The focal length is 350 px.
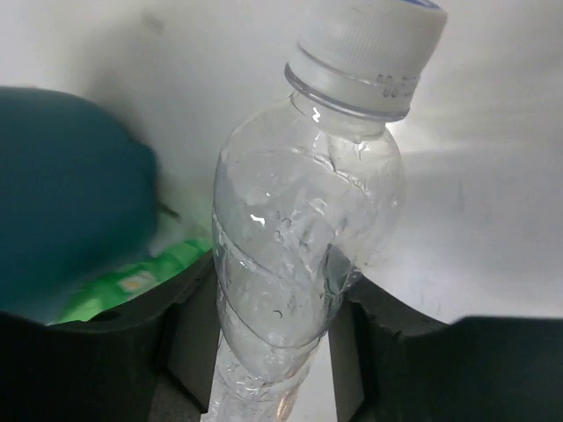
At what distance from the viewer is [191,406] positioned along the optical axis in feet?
0.302

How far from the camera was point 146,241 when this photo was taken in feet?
1.052

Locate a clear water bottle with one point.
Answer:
(299,255)

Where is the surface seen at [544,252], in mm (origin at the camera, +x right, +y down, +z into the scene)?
(139, 24, 186)

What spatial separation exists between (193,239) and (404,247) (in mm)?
210

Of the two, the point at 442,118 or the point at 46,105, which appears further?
the point at 46,105

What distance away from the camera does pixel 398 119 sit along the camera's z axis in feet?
0.693

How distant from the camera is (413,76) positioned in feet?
0.647

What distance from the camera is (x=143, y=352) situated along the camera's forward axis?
0.062 m

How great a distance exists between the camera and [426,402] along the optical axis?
0.153 ft

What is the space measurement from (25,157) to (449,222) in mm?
283

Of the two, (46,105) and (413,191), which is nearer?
(413,191)

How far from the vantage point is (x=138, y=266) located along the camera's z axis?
0.289 metres

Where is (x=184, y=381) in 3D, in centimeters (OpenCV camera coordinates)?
(-2.6, 4.3, 8.5)

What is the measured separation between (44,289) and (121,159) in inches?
4.56

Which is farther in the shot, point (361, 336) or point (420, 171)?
point (420, 171)

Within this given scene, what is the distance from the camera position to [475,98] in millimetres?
187

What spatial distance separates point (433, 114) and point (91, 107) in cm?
29.6
